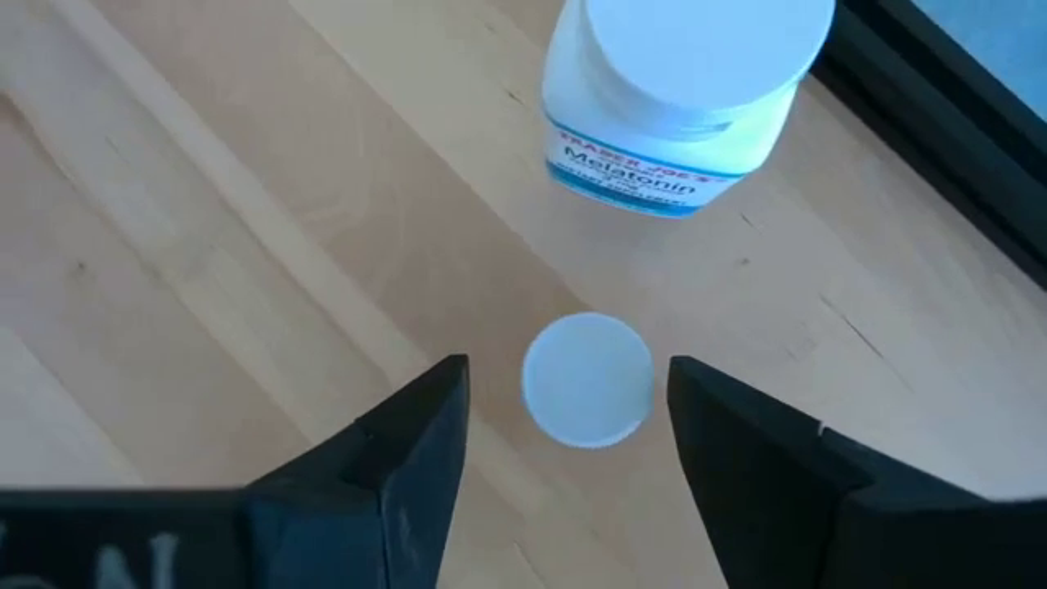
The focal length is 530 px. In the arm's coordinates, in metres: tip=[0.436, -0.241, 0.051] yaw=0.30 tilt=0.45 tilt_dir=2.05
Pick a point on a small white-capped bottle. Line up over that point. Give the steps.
Small white-capped bottle: at (586, 380)
Going straight down, the gripper lands at: (571, 380)
Offset right in the picture ≈ 0.003 m
Offset up in the picture ≈ 0.001 m
Picture right, in the arm's axes = (cos(yaw), sin(yaw)) = (cos(0.30), sin(0.30)) = (0.955, 0.296)
Picture up, in the arm's axes = (-sin(yaw), cos(yaw)) = (-0.296, 0.955)
Move = offset right · picture right + offset up · picture up = 0.003 · (0.955, 0.296) + 0.001 · (-0.296, 0.955) = (0.003, 0.002) m
New position = tip + move = (0.436, -0.241) + (0.003, 0.002) = (0.439, -0.239) m
Distance to move = √(0.003² + 0.002²) = 0.004 m
Lined up before the move (within 0.02 m)? 0.004 < 0.02, so yes
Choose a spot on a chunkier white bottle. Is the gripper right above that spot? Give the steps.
Chunkier white bottle: at (687, 90)
Going straight down, the gripper lands at: (571, 380)
Offset right in the picture ≈ 0.018 m
Offset up in the picture ≈ 0.047 m
Picture right, in the arm's axes = (cos(yaw), sin(yaw)) = (cos(0.30), sin(0.30)) = (0.955, 0.296)
Picture up, in the arm's axes = (-sin(yaw), cos(yaw)) = (-0.296, 0.955)
Move = offset right · picture right + offset up · picture up = 0.018 · (0.955, 0.296) + 0.047 · (-0.296, 0.955) = (0.003, 0.050) m
New position = tip + move = (0.436, -0.241) + (0.003, 0.050) = (0.439, -0.191) m
Distance to move = √(0.003² + 0.050²) = 0.050 m
Lined up (within 0.02 m)? 0.050 ≥ 0.02, so no
